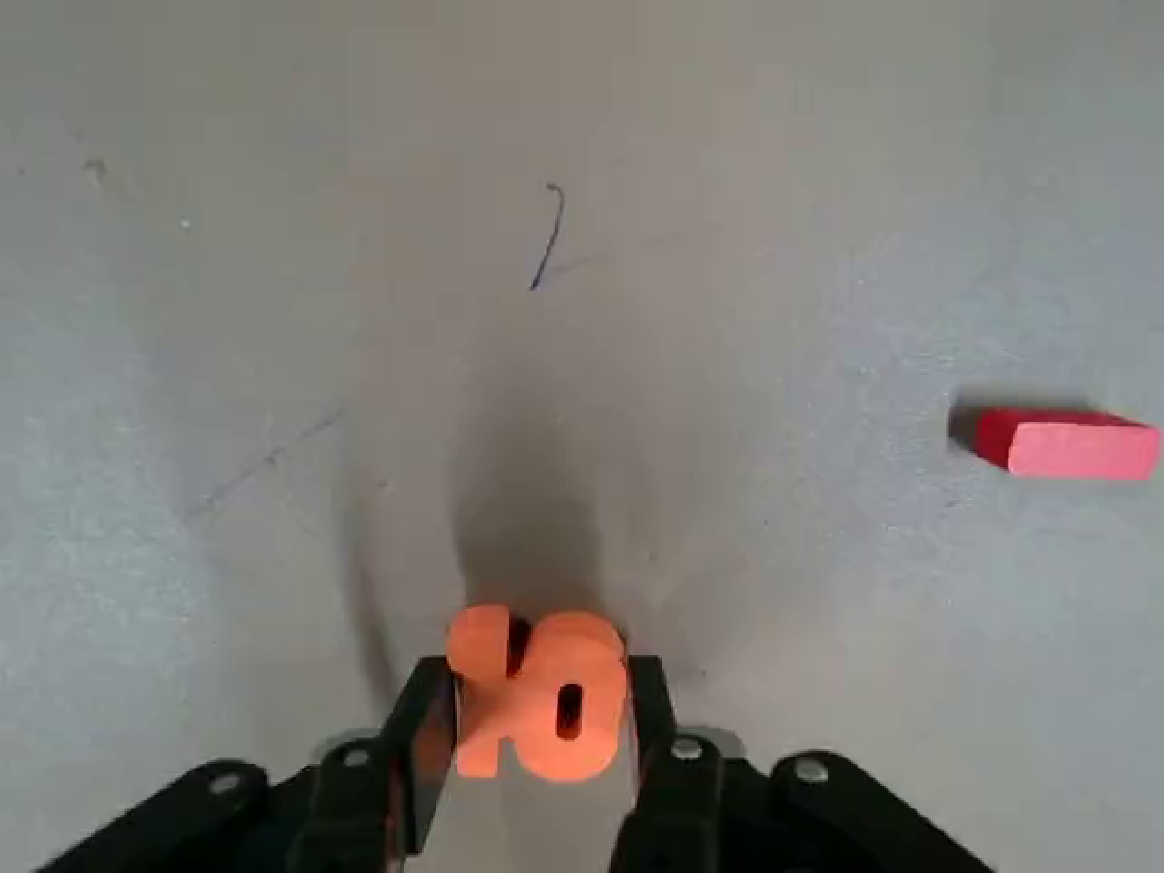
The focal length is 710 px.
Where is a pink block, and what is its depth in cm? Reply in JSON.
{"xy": [1048, 444], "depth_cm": 14.5}
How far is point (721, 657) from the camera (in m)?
0.167
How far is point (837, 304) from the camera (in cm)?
14.8
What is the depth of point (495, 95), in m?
0.136
